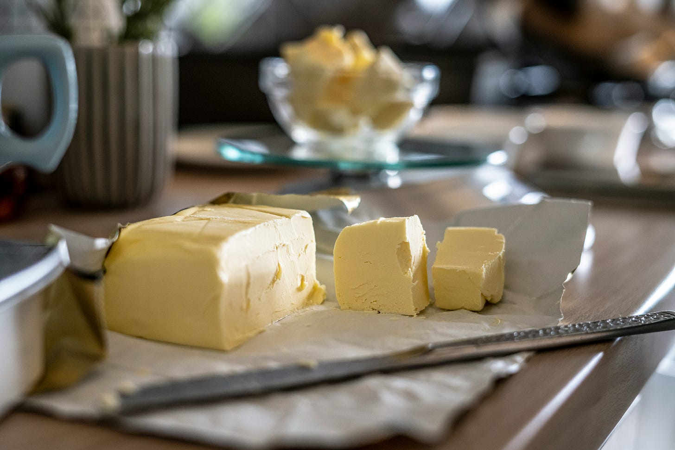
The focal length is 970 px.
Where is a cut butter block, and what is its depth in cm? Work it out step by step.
Pixel: (210, 273)
Opposite edges: (105, 293), (314, 255)
Size in the image = sqrt((314 - 105)^2 + (293 - 255)^2) = 212 px
Real size ≈ 11.3 cm
Distance from the camera = focal length * real size / size in the image = 970 * 11.3 / 212 = 51.7 cm
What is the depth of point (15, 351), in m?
0.461
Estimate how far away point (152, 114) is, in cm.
73.6
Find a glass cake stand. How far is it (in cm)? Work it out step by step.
Pixel: (344, 162)
Opposite edges: (217, 148), (498, 149)
Size in the image = sqrt((498 - 217)^2 + (149 - 148)^2) = 281 px
Real size ≈ 22.3 cm
Distance from the camera = focal length * real size / size in the image = 970 * 22.3 / 281 = 77.0 cm
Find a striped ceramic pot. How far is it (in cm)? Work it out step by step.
Pixel: (121, 125)
Opposite edges: (103, 206), (140, 41)
Size in the image = sqrt((140 - 103)^2 + (206 - 41)^2) = 169 px
Real size ≈ 12.6 cm
Distance from the camera = focal length * real size / size in the image = 970 * 12.6 / 169 = 72.3 cm
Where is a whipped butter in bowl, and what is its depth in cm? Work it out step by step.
Pixel: (346, 93)
Opposite edges: (260, 79), (424, 106)
Size in the image = sqrt((424 - 260)^2 + (106 - 79)^2) = 166 px
Real size ≈ 13.8 cm
Distance from the camera = focal length * real size / size in the image = 970 * 13.8 / 166 = 80.6 cm
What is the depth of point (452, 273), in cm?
55.2
